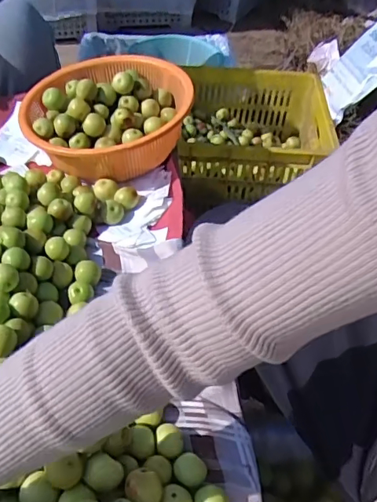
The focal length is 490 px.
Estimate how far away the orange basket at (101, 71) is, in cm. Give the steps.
Edges: (19, 107), (192, 106)
Real size ≈ 27.9 cm
Size in the image = √((192 - 19)² + (107 - 106)²) = 173 px
Distance from the camera = focal length · real size / size in the image = 490 · 27.9 / 173 = 79.0 cm
